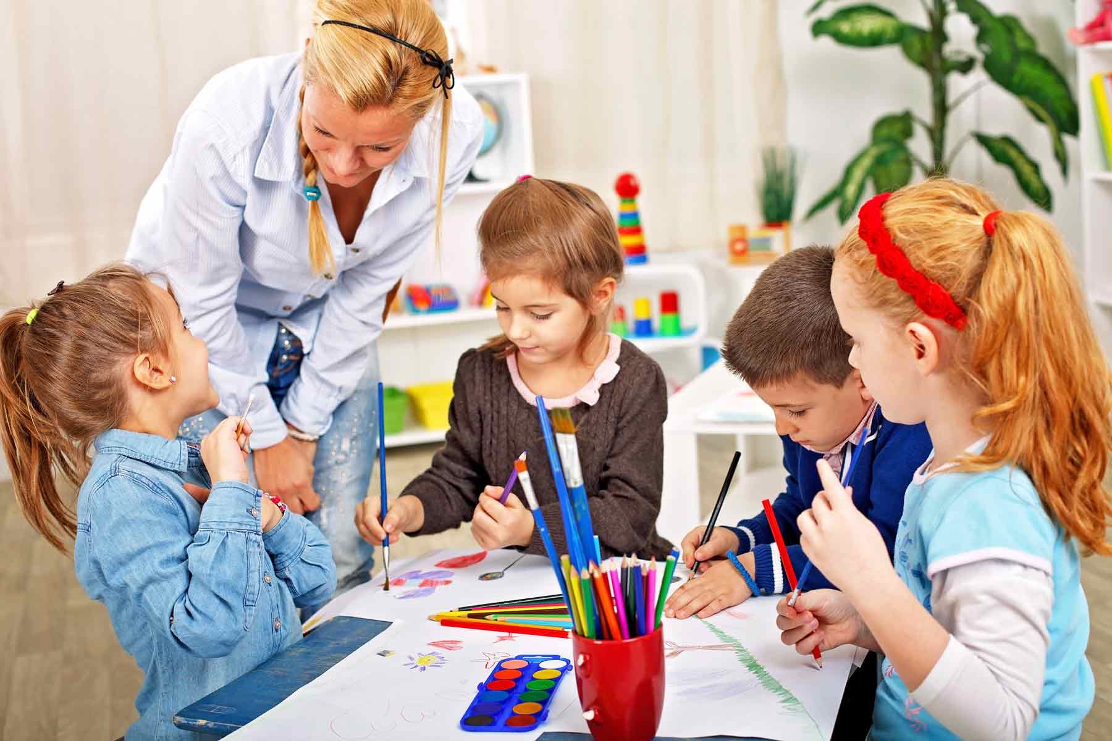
Which is largest, the toy on shelf near (629, 219) or the red pencil near (787, 564)?
Answer: toy on shelf
Now determine: the black pencil near (717, 507) or the toy on shelf near (629, 219), which is farther from the camera?
Answer: toy on shelf
